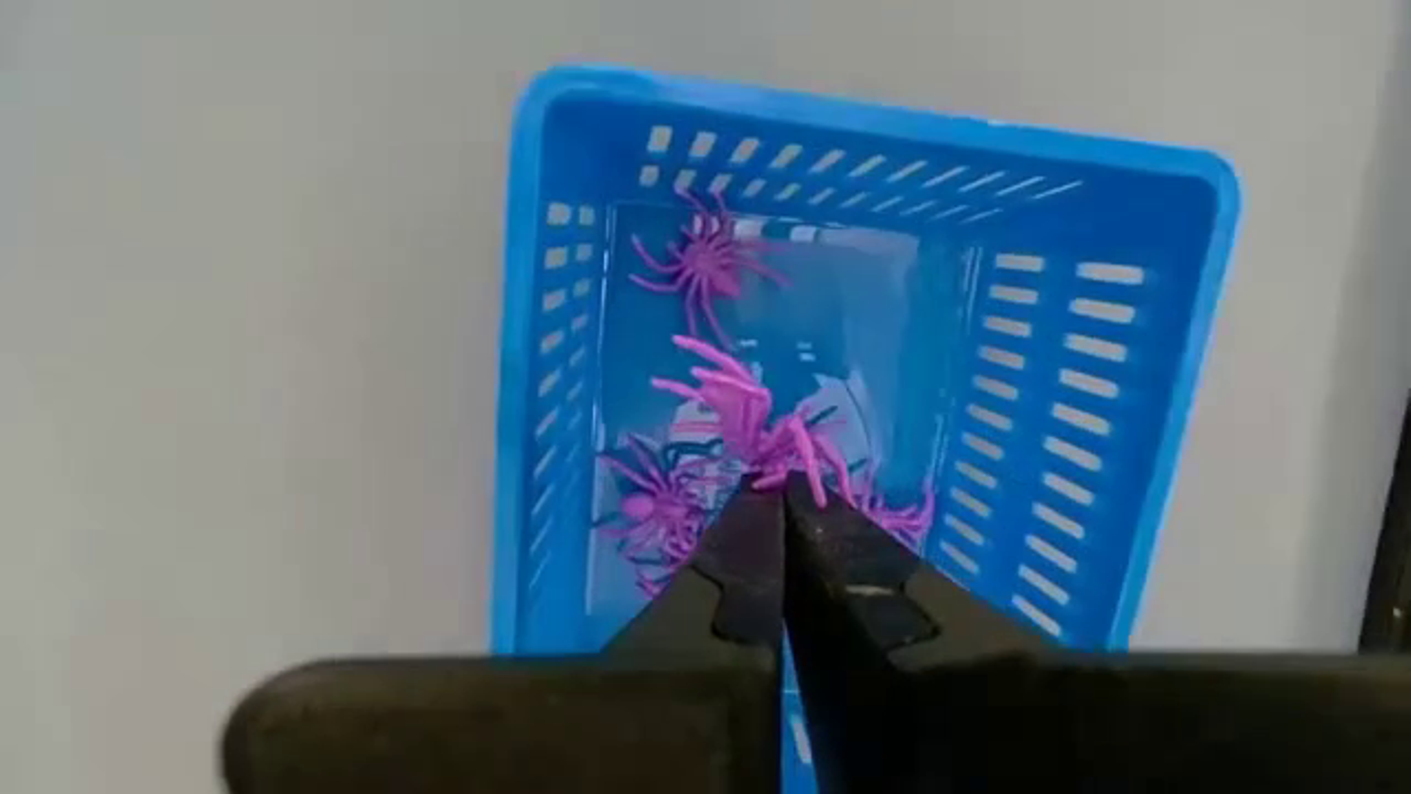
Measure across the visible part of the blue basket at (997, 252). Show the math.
Real span ~ 11.3 cm
Opposite edges: (503, 358), (1193, 387)
Span in pixels = sqrt((1193 - 503)**2 + (387 - 358)**2) = 691 px
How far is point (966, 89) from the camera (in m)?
0.16
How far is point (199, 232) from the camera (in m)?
0.15
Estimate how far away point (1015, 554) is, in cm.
15.3
